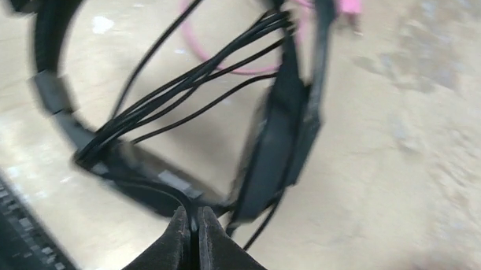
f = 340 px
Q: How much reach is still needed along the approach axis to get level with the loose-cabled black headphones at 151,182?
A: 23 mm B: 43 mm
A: B
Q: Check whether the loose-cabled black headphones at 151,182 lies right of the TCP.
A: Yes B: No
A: B
